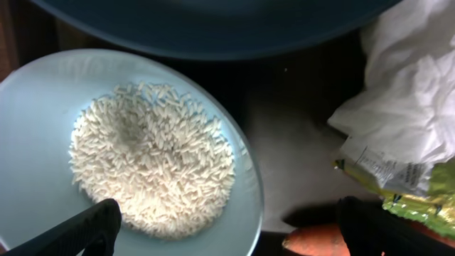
- tool-frame planar fingertip move to the light-blue bowl at pixel (x=50, y=89): left: 79 millimeters; up: 43 millimeters
- gripper approach distance the light-blue bowl at pixel (x=50, y=89): 27 millimeters
